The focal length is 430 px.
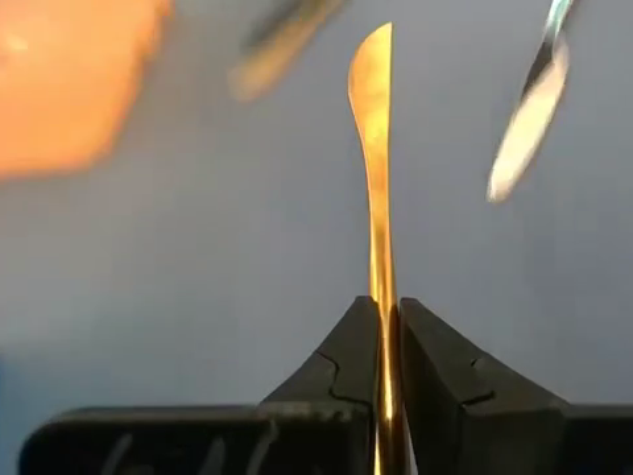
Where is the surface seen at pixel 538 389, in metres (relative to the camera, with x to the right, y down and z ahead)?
(0.033, 0.022, 0.060)

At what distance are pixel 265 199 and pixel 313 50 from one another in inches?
4.24

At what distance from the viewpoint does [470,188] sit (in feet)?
0.57

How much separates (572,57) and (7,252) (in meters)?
0.29

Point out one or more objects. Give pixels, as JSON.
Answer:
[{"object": "blade", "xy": [372, 79]}]

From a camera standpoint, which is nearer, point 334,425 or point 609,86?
point 334,425

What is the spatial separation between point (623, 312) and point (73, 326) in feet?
0.67

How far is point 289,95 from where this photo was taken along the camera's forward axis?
23.0 cm

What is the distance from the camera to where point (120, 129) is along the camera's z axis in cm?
24.5

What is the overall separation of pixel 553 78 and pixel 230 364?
19.3 centimetres

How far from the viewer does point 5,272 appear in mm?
203

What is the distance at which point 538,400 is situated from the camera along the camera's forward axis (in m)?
0.06

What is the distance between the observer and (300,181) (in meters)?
0.20

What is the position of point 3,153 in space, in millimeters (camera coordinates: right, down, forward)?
(-166, -45, 239)

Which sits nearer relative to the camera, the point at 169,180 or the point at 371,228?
the point at 371,228

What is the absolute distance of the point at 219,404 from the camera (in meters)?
0.15

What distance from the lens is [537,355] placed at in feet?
0.43

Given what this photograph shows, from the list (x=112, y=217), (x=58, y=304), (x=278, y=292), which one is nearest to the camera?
(x=278, y=292)
